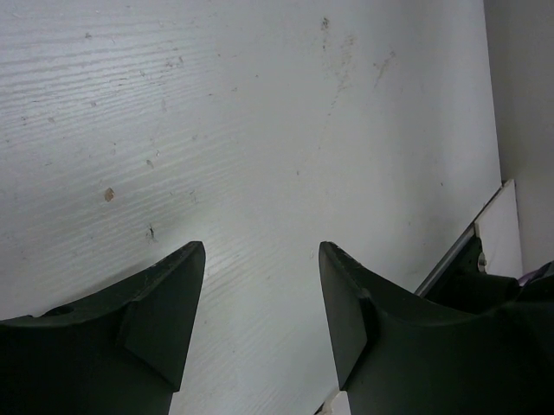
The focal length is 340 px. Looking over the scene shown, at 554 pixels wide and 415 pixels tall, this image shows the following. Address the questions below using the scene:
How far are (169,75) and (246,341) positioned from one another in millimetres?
160

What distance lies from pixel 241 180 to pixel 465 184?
36.9cm

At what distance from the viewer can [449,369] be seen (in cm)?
4.7

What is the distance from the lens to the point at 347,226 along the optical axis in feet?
0.906

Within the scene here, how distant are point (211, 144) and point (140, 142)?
4.0cm

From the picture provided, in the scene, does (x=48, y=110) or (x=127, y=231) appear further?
(x=127, y=231)

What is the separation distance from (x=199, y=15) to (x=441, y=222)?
0.344m

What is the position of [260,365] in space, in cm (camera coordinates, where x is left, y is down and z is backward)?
(0.7, 10.0, -21.8)

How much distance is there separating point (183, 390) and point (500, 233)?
552mm

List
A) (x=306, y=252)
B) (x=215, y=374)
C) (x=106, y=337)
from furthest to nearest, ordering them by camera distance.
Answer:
(x=306, y=252) → (x=215, y=374) → (x=106, y=337)

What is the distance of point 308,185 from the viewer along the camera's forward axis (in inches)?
9.60

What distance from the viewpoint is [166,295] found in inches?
3.96

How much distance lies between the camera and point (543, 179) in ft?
1.823

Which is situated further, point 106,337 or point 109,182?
point 109,182

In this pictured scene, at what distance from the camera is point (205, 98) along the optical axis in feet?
0.611

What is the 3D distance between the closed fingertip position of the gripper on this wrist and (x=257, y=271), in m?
0.069

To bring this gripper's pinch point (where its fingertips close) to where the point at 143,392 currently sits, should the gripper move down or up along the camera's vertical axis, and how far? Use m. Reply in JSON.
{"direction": "down", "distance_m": 0.028}

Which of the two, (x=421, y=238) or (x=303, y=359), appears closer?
(x=303, y=359)

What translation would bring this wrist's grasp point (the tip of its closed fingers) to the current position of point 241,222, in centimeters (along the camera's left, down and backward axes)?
(1.3, -1.0, -5.6)

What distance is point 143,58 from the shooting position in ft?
0.534

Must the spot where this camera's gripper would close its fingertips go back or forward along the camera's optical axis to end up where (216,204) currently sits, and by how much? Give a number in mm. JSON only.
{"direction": "forward", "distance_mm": 44}

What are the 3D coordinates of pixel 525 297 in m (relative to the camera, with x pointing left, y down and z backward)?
(-0.255, 0.086, -0.334)

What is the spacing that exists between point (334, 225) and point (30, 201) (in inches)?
7.75

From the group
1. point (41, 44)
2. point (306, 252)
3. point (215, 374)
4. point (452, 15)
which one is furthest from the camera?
point (452, 15)

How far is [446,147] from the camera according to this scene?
0.403 meters

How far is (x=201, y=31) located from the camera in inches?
7.20

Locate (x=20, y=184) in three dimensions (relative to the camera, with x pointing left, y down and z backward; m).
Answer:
(0.099, -0.011, -0.133)
